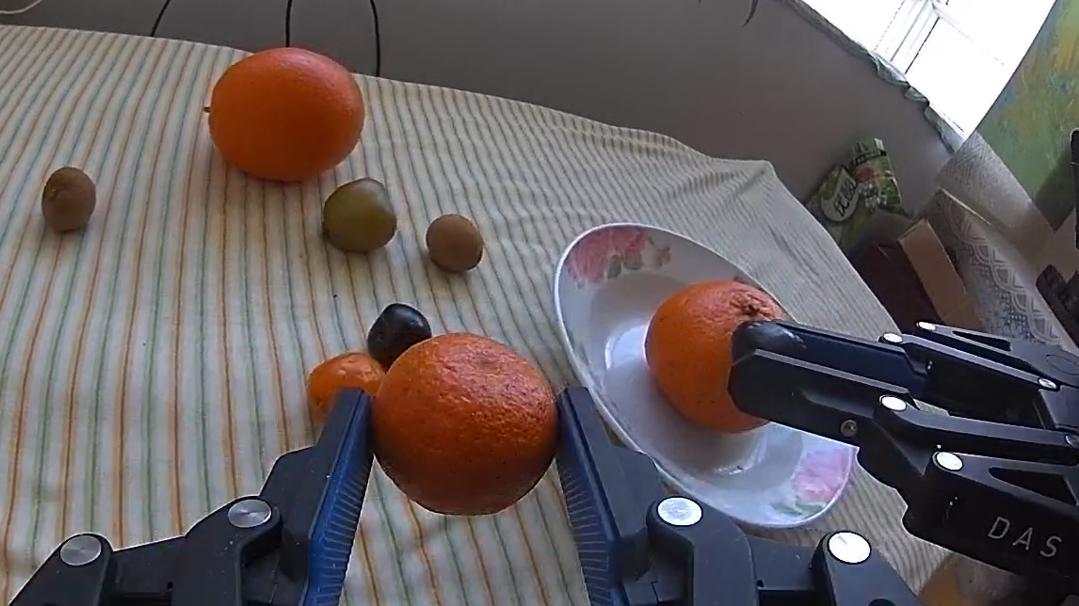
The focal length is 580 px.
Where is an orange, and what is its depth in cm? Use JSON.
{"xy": [465, 424], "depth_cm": 9.2}
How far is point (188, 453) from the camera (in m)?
0.159
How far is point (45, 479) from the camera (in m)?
0.130
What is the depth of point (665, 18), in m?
0.584
